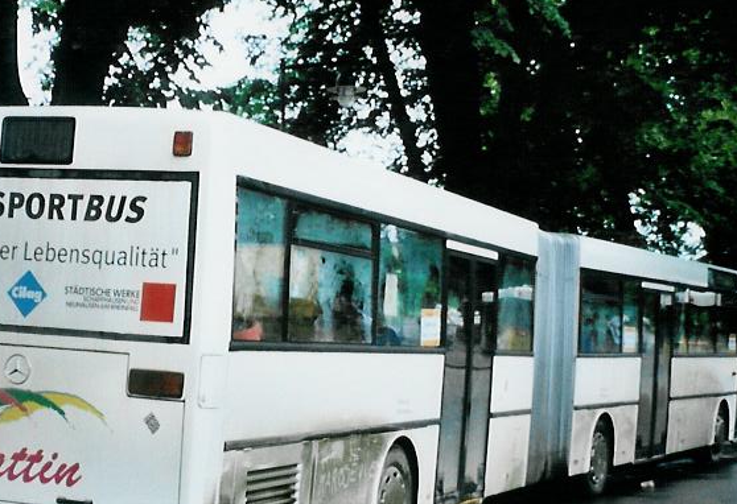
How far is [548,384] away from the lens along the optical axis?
14.5 meters

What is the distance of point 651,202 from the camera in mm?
26205

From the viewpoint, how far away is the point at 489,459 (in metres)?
12.7

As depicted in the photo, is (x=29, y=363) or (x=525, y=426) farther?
(x=525, y=426)

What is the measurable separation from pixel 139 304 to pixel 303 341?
1.50m

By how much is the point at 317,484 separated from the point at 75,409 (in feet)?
6.43

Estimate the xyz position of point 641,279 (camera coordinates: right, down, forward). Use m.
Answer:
(3.54, 0.35, 17.56)

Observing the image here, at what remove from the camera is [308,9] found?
82.3 ft

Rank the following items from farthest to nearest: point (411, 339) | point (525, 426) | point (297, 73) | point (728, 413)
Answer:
point (297, 73)
point (728, 413)
point (525, 426)
point (411, 339)

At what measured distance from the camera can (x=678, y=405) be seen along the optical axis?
62.8 feet

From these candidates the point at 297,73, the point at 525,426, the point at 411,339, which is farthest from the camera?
the point at 297,73

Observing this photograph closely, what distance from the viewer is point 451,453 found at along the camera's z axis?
38.2 ft

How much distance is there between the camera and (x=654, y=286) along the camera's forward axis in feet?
59.2

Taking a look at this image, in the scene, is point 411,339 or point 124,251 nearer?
point 124,251

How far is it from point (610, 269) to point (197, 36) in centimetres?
590

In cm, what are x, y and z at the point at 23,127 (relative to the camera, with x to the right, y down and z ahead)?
(-209, -75, 806)

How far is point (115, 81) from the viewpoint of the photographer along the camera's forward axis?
1786 cm

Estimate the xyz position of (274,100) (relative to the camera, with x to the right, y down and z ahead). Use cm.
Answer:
(-190, -304, 2699)

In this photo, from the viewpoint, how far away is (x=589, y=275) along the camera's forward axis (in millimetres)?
15793

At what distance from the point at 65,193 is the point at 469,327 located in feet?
16.8

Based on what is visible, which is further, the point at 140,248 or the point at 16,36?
the point at 16,36

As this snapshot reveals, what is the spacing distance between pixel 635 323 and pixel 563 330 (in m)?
2.71

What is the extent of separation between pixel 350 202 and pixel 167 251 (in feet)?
6.93
